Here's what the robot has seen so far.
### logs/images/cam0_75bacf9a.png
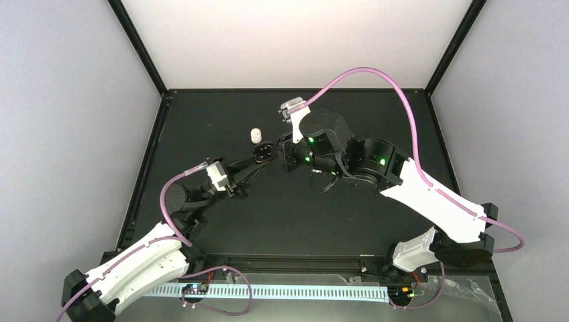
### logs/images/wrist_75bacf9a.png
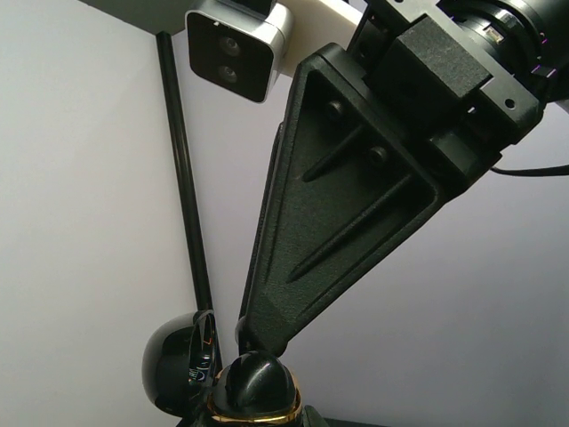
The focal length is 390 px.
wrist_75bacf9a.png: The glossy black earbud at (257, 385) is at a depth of 97 mm.
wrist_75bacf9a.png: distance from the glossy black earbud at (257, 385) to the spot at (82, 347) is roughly 698 mm
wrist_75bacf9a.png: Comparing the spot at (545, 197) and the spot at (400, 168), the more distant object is the spot at (545, 197).
